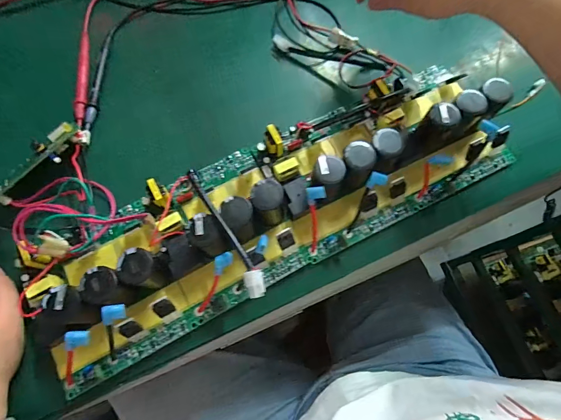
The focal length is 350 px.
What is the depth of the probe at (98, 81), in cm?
39.1
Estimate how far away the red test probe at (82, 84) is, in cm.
39.5
